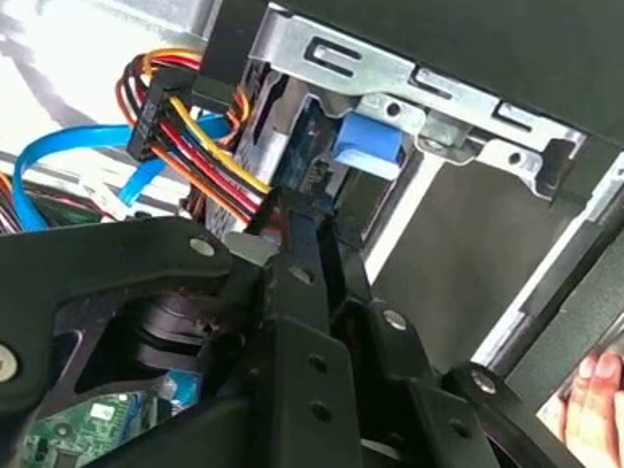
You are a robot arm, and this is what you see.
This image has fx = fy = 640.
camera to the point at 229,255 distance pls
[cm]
11.4
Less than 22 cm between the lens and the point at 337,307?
Yes.
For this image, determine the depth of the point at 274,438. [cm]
7.2
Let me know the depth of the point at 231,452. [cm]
7.6
